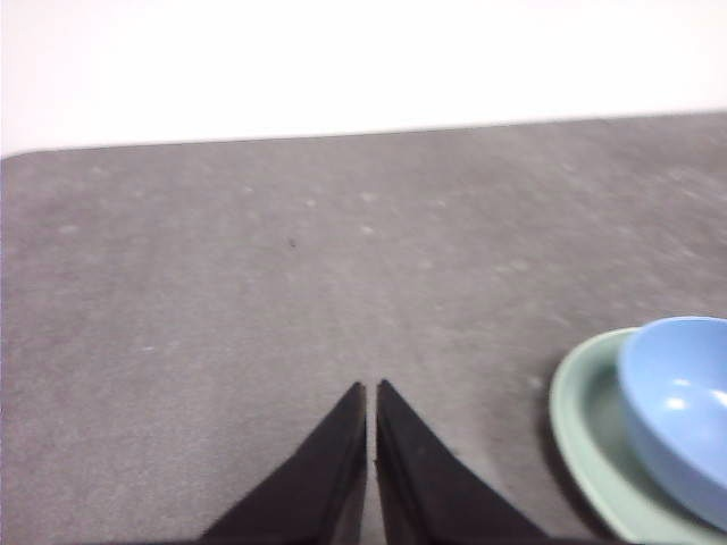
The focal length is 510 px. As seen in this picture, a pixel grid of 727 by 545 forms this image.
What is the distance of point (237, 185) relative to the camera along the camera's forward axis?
1.974 feet

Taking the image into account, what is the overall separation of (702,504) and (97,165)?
2.223ft

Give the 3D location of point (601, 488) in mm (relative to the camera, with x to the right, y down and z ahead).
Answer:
(127, 119, 286)

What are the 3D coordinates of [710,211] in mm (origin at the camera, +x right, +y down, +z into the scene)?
(376, -68, 575)

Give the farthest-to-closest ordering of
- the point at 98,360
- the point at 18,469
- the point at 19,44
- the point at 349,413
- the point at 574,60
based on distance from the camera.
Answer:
the point at 574,60
the point at 19,44
the point at 98,360
the point at 18,469
the point at 349,413

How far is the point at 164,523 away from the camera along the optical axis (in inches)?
10.54

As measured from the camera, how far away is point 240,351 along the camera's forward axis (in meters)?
0.37

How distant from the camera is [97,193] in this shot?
0.57m

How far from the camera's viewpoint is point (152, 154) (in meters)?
0.67

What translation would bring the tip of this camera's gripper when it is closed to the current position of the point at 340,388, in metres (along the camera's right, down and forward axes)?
(-0.022, 0.048, 0.223)

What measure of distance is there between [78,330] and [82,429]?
10.0 cm

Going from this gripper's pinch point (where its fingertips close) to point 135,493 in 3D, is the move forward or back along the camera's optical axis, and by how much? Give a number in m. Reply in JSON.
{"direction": "forward", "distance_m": 0.159}

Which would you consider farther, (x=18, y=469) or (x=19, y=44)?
(x=19, y=44)

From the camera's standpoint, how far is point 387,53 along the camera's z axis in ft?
2.28

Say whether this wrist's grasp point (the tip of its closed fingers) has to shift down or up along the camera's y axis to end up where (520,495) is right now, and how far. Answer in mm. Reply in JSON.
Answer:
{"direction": "down", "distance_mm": 93}

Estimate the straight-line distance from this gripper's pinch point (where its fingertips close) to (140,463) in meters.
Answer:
0.23

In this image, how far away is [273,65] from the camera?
67.3 cm

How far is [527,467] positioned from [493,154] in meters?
0.49

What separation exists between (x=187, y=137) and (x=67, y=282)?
32.5cm

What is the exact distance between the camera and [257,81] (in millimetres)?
680

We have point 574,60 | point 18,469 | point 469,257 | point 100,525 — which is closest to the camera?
point 100,525

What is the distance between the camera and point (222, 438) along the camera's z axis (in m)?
0.31

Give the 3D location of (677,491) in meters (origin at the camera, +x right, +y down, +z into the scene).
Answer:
(0.151, 0.108, 0.255)

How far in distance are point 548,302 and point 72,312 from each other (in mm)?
382

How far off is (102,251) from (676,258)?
0.54m

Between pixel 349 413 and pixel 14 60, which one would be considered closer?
pixel 349 413

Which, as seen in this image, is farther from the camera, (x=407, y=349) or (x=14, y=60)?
(x=14, y=60)
